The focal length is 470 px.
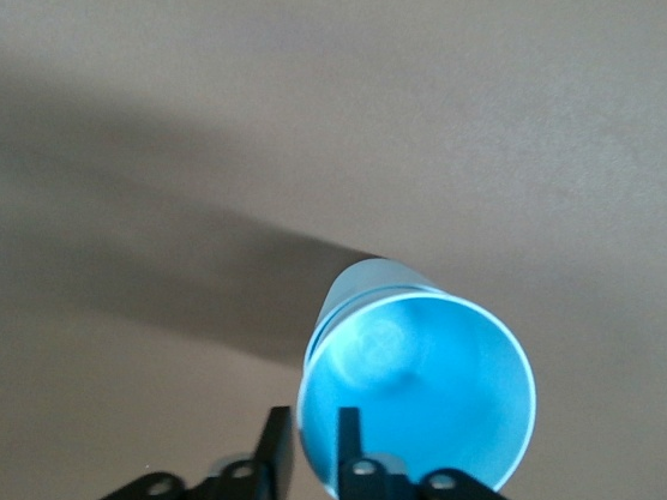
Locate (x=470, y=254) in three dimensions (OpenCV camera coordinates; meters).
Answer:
(0.076, 0.003, 0.256)

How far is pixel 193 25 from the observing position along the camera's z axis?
0.739 feet

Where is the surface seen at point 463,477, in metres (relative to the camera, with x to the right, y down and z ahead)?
(0.031, 0.054, 0.108)

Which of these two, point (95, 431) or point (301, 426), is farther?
point (95, 431)

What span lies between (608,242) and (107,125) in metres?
0.275

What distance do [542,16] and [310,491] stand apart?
0.985 ft

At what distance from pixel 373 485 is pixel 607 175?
21.8 cm

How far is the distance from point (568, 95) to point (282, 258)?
172 millimetres

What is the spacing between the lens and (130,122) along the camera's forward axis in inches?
9.24

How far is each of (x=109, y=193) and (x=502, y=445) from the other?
21.7 centimetres

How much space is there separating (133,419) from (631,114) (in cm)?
32.6

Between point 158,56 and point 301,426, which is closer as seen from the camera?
point 301,426

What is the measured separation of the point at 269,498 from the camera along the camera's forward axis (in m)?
0.121

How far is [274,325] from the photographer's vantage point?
26.2cm

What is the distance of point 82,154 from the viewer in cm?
23.8

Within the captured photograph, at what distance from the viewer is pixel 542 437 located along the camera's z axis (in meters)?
0.286

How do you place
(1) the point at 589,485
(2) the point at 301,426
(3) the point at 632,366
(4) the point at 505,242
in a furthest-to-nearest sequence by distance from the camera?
(1) the point at 589,485
(3) the point at 632,366
(4) the point at 505,242
(2) the point at 301,426

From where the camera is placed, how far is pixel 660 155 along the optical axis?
9.64 inches

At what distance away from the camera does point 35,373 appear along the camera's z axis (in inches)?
10.45

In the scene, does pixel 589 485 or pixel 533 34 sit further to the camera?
pixel 589 485

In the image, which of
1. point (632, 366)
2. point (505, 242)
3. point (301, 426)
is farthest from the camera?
point (632, 366)

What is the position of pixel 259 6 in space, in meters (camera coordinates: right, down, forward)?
(-0.035, -0.116, 0.224)

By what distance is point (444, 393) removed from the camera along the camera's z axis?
8.27 inches
